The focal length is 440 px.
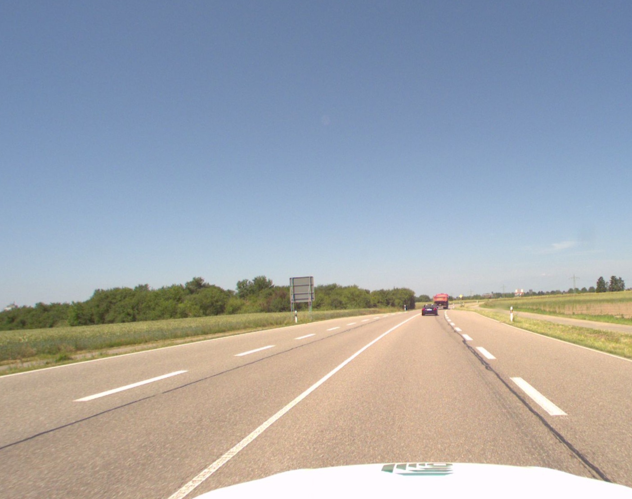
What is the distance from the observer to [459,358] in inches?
435

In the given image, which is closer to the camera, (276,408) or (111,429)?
(111,429)

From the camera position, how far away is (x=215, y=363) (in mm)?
12051

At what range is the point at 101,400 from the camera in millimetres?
7822

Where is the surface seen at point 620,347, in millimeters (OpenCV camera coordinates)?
(9740, 3017, 12069)

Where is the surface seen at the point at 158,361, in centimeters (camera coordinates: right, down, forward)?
(-419, 310, 1305)

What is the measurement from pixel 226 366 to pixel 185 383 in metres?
2.37

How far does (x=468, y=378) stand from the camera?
7967 millimetres

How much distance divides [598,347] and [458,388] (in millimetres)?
8278

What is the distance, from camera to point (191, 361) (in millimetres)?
12810

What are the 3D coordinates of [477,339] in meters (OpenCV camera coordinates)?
(6.54, 3.55, 16.49)

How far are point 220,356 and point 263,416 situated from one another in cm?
789

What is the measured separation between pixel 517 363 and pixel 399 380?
3.67 meters

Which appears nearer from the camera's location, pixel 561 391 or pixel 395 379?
pixel 561 391

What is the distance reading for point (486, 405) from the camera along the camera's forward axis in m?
5.74

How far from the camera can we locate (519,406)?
580 centimetres

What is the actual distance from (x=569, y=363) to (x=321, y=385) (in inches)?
242

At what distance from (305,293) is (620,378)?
35.6 m

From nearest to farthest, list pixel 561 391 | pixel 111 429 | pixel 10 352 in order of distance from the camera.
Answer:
pixel 111 429, pixel 561 391, pixel 10 352

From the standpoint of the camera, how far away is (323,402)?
21.7 feet

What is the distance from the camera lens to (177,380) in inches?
378

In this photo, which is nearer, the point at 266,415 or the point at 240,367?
the point at 266,415

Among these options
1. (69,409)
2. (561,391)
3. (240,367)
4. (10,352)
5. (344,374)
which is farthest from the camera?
(10,352)
